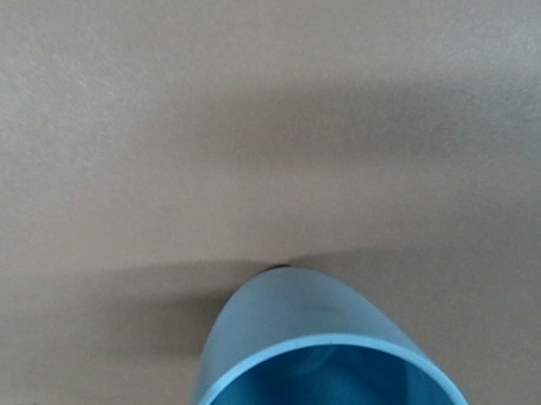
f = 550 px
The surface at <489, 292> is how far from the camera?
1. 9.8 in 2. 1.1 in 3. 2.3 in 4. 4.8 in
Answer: 1
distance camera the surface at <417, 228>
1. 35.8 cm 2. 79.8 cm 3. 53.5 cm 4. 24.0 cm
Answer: 4
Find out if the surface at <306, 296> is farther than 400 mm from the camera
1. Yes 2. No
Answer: 2
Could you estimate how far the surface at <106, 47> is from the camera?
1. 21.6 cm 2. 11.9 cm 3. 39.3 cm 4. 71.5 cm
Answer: 1
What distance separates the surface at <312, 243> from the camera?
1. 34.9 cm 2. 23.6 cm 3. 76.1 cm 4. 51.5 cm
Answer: 2
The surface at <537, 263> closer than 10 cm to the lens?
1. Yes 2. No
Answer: 2
